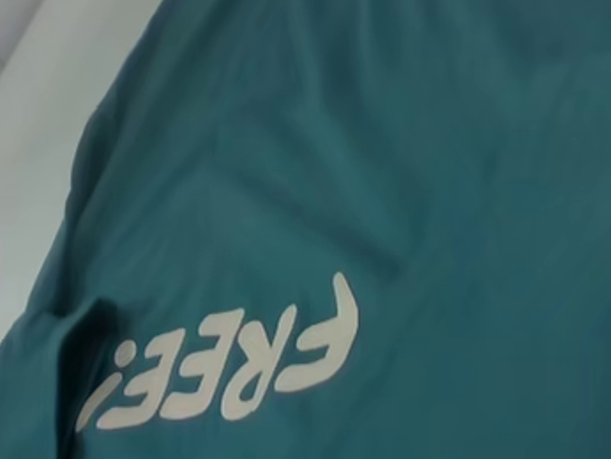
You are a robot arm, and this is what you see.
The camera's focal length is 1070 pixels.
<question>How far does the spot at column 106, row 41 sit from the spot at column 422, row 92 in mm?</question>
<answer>approximately 521 mm</answer>
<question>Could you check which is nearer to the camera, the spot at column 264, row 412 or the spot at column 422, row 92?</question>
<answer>the spot at column 264, row 412</answer>
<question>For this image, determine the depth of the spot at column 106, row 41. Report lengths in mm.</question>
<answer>approximately 917 mm</answer>
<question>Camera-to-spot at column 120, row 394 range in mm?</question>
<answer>approximately 478 mm</answer>
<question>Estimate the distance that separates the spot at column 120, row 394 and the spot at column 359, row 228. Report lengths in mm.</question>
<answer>approximately 142 mm</answer>
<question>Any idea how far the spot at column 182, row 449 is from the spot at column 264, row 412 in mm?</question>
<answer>approximately 45 mm</answer>
